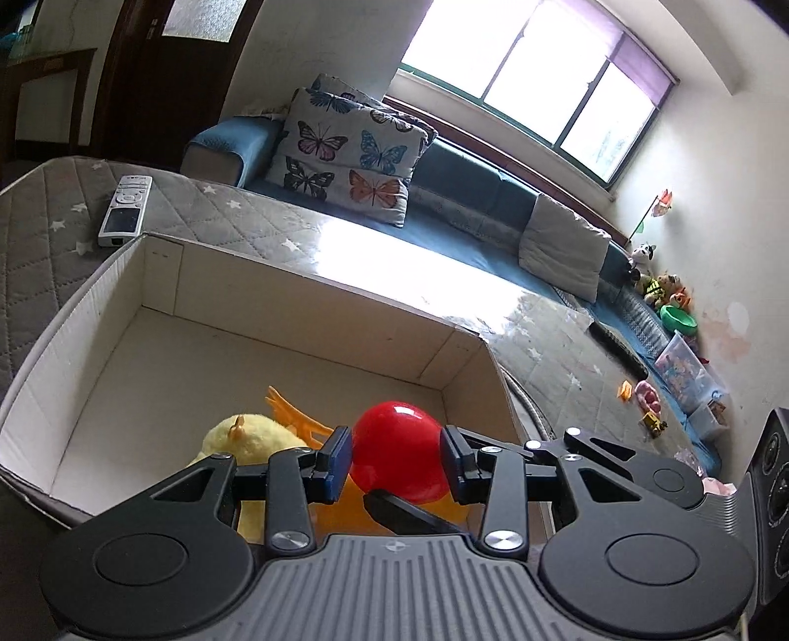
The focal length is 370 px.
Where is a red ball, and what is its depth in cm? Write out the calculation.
Position in the image: (395, 437)
Edges: (398, 496), (404, 402)
Apparent size = √((404 − 398)² + (496 − 402)²) = 94 px
Physical size ≈ 4.0 cm
Depth = focal length × physical size / apparent size = 370 × 4.0 / 94 = 15.7 cm
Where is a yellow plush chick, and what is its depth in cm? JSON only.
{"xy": [250, 437], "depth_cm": 15.2}
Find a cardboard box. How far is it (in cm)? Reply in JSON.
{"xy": [176, 337], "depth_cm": 23.2}
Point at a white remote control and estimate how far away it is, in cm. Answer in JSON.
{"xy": [122, 226], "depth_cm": 27.0}
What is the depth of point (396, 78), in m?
1.846
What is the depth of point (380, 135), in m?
1.319
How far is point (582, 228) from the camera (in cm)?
179.7
